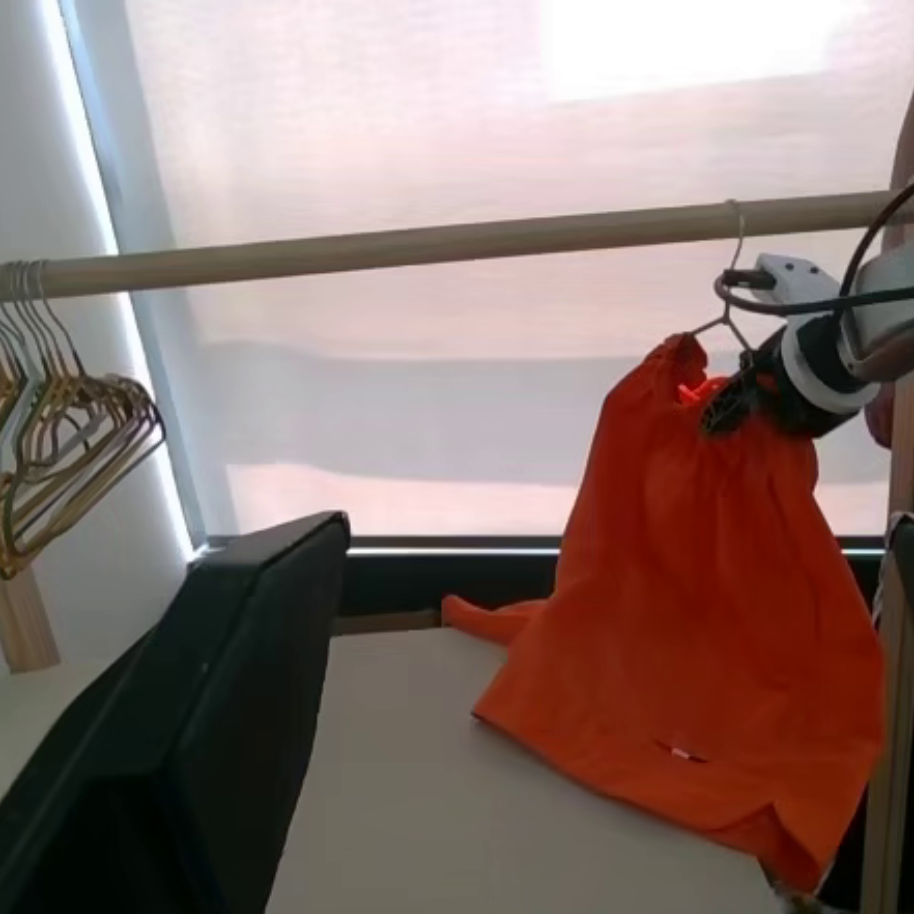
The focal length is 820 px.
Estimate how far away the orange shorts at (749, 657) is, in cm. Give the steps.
Real size ≈ 25.9 cm
Edges: (570, 514), (873, 756)
Size in the image = √((873 − 570)² + (756 − 514)²) = 388 px
Depth = focal length × real size / size in the image = 820 × 25.9 / 388 = 54.7 cm
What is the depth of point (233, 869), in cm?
6.9
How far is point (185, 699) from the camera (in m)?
0.064
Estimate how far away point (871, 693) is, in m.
0.502
